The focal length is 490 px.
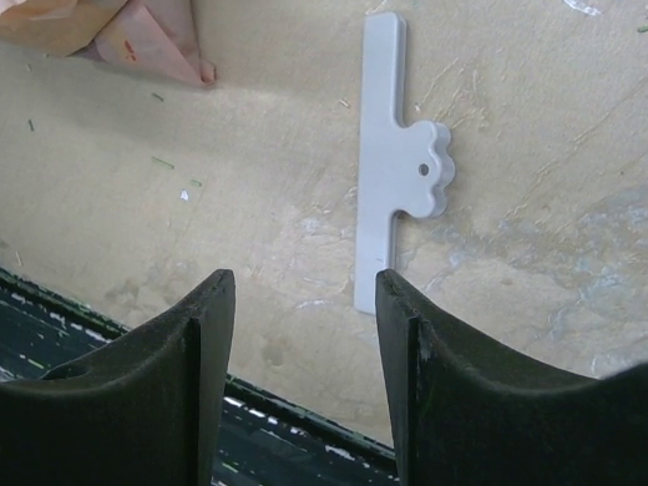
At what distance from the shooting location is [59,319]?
336 millimetres

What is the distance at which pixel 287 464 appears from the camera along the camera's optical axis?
28.9cm

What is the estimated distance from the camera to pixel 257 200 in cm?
27.6

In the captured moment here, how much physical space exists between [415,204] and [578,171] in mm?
74

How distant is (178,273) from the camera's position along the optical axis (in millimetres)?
301

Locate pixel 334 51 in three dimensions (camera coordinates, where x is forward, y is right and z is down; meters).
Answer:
(0.250, 0.005, -0.099)

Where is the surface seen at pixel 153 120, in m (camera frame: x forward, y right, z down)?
(0.291, -0.103, -0.074)

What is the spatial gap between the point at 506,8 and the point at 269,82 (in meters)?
0.123

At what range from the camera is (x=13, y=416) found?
4.3cm

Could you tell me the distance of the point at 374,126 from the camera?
24.1 centimetres

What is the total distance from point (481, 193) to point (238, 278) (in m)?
0.143

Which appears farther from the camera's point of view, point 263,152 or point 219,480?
point 219,480

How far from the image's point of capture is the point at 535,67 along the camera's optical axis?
22.1 centimetres

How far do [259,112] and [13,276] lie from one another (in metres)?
0.229

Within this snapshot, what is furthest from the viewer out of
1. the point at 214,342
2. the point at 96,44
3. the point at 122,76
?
the point at 122,76

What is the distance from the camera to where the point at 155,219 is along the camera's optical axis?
0.987 feet

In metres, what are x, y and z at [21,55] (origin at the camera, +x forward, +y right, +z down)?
(0.318, -0.205, -0.127)

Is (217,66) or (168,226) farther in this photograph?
(168,226)

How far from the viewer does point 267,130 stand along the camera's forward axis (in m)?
0.268

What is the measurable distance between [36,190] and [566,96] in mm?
329

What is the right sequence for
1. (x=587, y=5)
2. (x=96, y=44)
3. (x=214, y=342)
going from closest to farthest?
(x=214, y=342) → (x=587, y=5) → (x=96, y=44)

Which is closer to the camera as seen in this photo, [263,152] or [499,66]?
[499,66]

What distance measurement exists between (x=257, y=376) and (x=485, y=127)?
0.616ft
